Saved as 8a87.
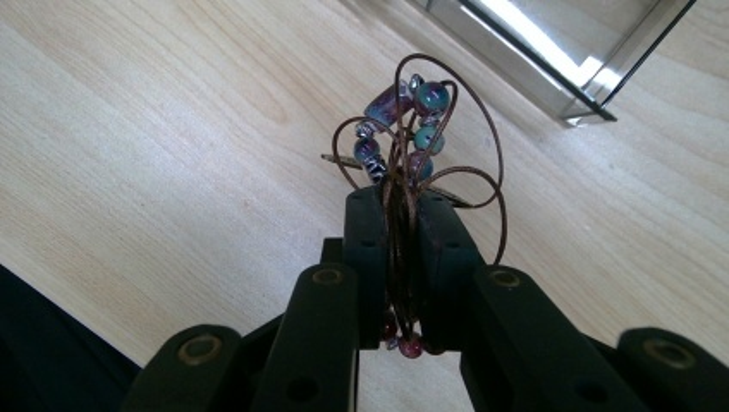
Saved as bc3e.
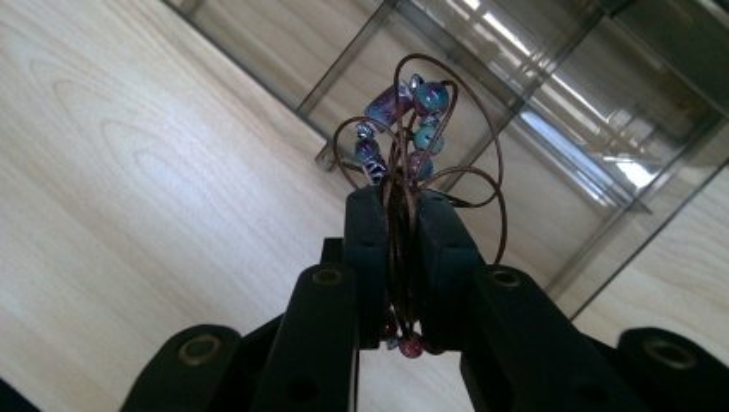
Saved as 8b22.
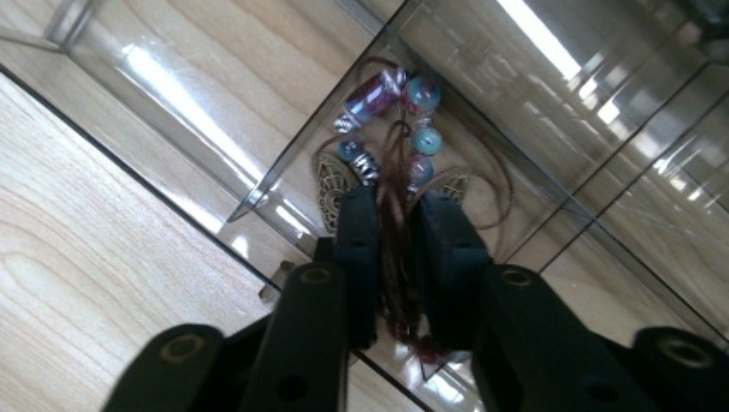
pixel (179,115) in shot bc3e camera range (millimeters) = 180
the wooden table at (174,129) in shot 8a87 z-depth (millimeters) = 163
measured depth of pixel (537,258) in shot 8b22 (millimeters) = 119
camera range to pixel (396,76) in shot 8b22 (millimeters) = 91
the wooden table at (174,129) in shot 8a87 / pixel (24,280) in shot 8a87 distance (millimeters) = 101
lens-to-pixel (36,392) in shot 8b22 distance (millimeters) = 132
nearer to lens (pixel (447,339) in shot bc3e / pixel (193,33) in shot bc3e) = pixel (447,339) in shot bc3e
